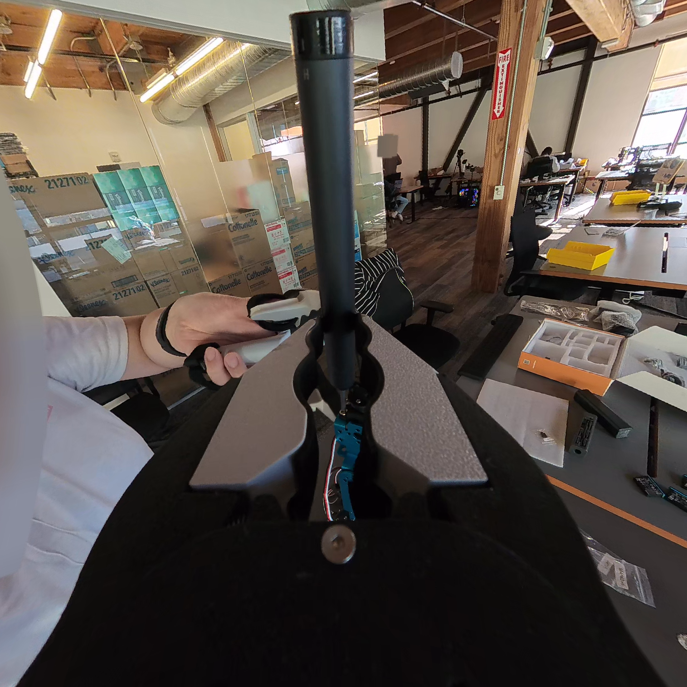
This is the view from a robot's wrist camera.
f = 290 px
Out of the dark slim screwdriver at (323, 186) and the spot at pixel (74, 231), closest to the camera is the dark slim screwdriver at (323, 186).
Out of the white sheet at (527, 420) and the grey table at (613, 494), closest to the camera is the grey table.
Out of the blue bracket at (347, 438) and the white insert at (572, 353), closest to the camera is the blue bracket.
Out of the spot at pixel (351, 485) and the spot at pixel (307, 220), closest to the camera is the spot at pixel (351, 485).
